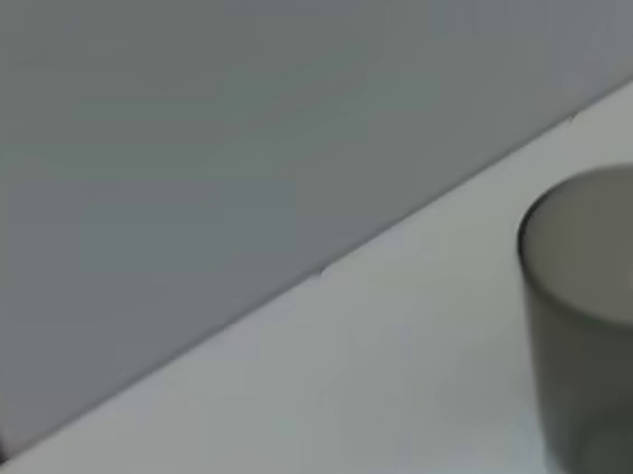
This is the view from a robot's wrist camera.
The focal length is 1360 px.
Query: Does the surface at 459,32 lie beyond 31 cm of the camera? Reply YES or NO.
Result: YES
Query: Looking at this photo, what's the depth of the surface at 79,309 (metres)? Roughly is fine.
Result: About 0.52 m from the camera.
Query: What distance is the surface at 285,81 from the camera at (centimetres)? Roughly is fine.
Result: It's 53 cm away.
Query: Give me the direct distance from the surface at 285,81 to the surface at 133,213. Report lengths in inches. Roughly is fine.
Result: Roughly 3 in in a straight line.
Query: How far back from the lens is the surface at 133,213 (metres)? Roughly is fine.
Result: 0.51 m, roughly.
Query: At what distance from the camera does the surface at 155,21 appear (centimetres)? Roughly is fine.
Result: Depth: 47 cm.
